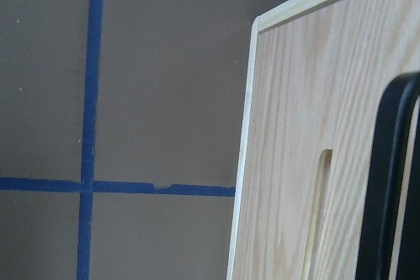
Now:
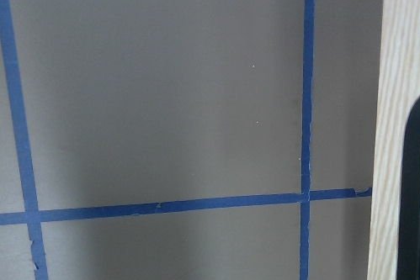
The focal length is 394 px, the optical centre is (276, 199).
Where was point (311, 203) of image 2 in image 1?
[94, 195]
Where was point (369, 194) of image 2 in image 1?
[171, 193]
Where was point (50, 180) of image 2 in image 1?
out of view
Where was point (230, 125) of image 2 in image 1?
out of view
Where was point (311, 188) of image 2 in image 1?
[95, 178]
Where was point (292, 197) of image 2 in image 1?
[68, 185]
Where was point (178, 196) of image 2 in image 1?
out of view
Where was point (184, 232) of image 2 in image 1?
out of view
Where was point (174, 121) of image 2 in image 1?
out of view
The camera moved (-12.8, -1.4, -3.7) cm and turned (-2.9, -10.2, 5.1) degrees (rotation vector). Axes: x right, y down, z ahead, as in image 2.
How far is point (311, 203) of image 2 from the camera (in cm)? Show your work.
Same point in image 1: (94, 195)
Lens distortion: small
With the camera's turn undone = (94, 195) rotated by (2.9, 10.2, -5.1) degrees = (173, 188)
Disparity in x = 173 − 311 = -138 px
Pixels from centre = 173 − 276 = -103 px
Depth = (focal length × move right − pixels from centre × move ahead) ÷ disparity = (394 × (-12.8) − (-103) × (-3.7)) ÷ (-138) = (-5043.2 − 381.1) ÷ (-138) = -5424.3 ÷ (-138) = 39.3 cm
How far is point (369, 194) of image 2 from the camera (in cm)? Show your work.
Same point in image 1: (171, 193)
Lens distortion: small
With the camera's turn undone = (171, 193) rotated by (2.9, 10.2, -5.1) degrees = (242, 180)
Disparity in x = 242 − 369 = -127 px
Pixels from centre = 242 − 276 = -34 px
Depth = (focal length × move right − pixels from centre × move ahead) ÷ disparity = (394 × (-12.8) − (-34) × (-3.7)) ÷ (-127) = (-5043.2 − 125.8) ÷ (-127) = -5169 ÷ (-127) = 40.7 cm
